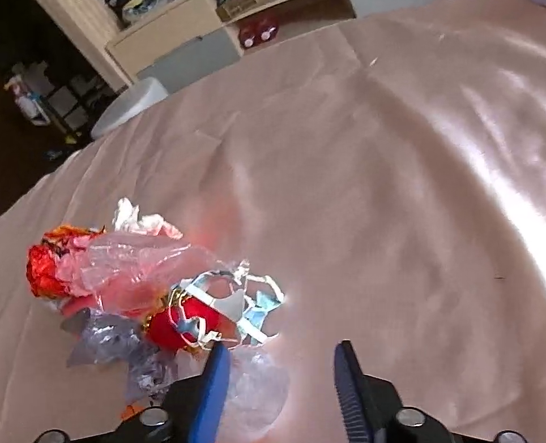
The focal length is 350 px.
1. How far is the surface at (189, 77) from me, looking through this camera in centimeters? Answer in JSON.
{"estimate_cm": 142.4}
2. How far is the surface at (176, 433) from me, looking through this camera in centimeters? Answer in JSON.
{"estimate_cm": 6.8}
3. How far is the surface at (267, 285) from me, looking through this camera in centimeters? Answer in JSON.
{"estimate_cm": 16.5}
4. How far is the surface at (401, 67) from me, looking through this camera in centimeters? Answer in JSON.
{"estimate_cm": 26.1}
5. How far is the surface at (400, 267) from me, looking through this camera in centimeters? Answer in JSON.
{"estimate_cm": 15.2}
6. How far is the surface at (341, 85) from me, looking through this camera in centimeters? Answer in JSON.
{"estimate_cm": 27.8}
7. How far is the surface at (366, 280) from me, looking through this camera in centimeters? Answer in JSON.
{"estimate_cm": 15.5}
